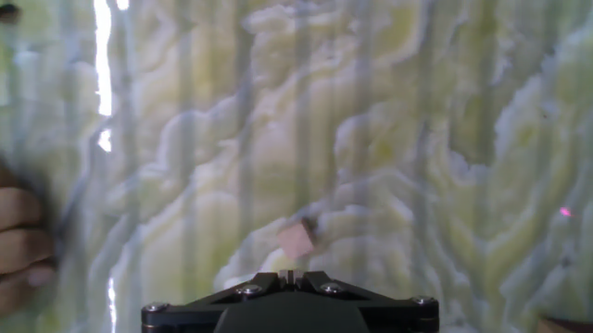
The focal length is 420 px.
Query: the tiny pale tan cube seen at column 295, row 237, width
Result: Approximately 2.3 centimetres.
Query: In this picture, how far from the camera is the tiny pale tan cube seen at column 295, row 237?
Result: That's 28.9 centimetres.
